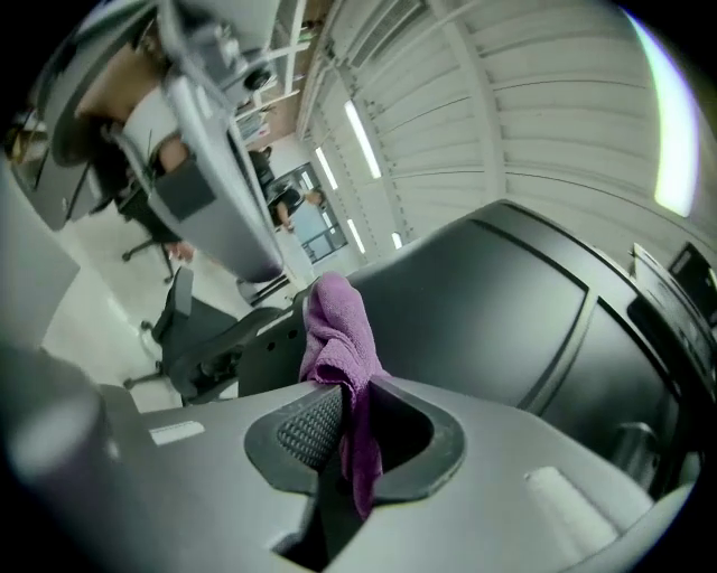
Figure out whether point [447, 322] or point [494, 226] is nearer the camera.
point [447, 322]

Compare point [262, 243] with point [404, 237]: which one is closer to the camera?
point [262, 243]

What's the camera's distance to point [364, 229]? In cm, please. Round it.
469

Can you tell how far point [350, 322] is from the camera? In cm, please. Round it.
11

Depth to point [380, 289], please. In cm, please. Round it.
23

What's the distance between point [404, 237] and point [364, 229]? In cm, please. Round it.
176

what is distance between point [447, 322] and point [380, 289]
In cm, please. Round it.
9

